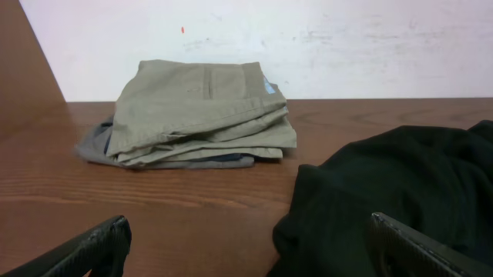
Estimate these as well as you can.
* **width of the fabric @ 199,111:** 0.26m.
* **the black cloth @ 413,173 distance from lens:** 0.26m.
* **Distance (the fabric @ 199,111, the black cloth @ 413,173):** 0.28m.
